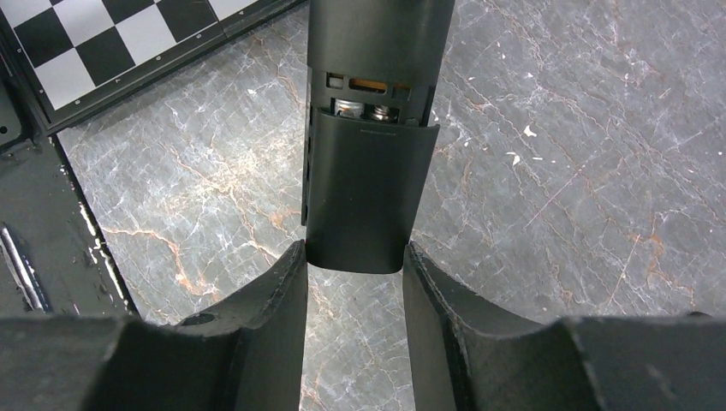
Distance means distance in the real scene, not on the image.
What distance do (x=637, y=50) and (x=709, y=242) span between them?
16.5cm

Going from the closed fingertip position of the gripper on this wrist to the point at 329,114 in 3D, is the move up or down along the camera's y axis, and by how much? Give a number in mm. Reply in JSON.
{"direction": "up", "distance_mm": 44}

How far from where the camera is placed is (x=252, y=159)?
299mm

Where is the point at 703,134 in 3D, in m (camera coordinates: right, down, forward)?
(0.277, -0.058, 0.297)

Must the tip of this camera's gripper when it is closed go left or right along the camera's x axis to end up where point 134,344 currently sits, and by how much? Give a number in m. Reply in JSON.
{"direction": "left", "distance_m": 0.020}

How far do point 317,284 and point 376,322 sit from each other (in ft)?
0.185

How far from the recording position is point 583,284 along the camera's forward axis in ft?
0.971

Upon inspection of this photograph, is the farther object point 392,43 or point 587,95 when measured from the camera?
point 587,95

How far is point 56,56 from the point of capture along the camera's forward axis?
281 mm

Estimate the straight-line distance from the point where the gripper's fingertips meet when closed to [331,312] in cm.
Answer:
16.4

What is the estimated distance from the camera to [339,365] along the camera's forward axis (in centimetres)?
29.7

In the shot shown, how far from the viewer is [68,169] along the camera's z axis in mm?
300

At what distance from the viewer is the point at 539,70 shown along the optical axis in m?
0.298

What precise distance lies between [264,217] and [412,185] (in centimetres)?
20.2

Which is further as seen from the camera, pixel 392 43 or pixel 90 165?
pixel 90 165

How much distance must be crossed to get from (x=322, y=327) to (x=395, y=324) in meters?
0.059

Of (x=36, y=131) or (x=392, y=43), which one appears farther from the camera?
(x=36, y=131)

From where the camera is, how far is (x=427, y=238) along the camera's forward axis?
0.976 ft

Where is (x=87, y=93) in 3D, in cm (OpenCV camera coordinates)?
(-20.9, -8.7, 28.1)

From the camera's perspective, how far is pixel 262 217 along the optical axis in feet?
0.980

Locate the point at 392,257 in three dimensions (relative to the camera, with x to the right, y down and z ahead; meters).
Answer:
(0.012, 0.019, 0.137)

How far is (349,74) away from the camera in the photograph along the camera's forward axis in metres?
0.103

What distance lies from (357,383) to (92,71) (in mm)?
319

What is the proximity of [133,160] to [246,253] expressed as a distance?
0.120m

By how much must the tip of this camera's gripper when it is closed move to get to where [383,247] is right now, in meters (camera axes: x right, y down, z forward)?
(0.009, -0.002, -0.017)
